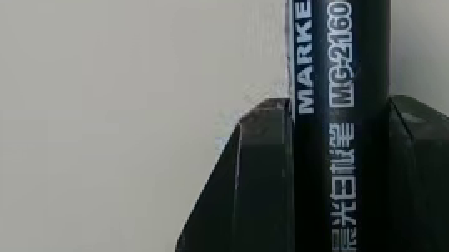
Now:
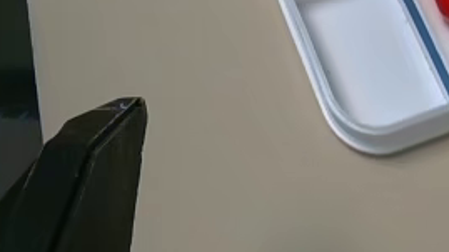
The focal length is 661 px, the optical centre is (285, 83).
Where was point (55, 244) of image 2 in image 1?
on the gripper
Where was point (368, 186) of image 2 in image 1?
out of view
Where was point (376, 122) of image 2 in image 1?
out of view
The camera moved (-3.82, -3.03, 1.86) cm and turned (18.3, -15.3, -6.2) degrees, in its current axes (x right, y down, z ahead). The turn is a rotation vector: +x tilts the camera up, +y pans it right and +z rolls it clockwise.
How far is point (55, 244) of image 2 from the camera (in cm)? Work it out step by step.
Same point in image 1: it moves with the camera, so can't triangulate
Depth ≈ 8.2 cm
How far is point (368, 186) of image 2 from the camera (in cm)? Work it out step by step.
Same point in image 1: out of view, so can't triangulate
Depth ≈ 20.1 cm
